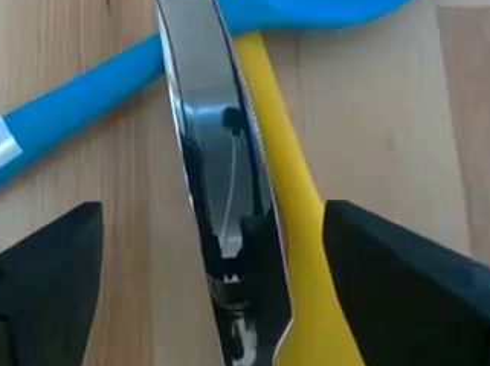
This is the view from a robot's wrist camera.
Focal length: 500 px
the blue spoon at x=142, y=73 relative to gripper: 18 millimetres left / 28 millimetres up / 26 millimetres forward.
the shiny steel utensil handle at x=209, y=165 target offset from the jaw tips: 2 millimetres left / 9 millimetres up / 10 millimetres forward.
